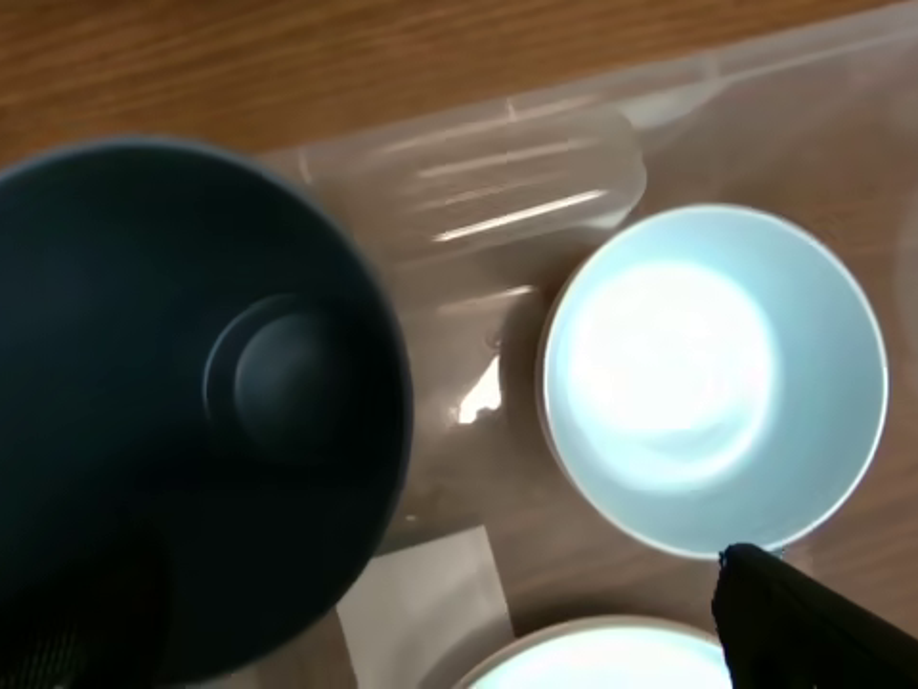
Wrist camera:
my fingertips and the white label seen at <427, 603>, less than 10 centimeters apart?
no
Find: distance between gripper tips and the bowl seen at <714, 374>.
19.3 centimeters
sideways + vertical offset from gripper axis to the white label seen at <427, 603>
left by 0.9 centimeters and down by 15.0 centimeters
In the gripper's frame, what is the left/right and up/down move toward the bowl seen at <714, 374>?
right by 10.9 centimeters and down by 4.9 centimeters
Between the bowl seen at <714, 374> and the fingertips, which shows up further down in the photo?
the fingertips
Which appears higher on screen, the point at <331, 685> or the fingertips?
the fingertips
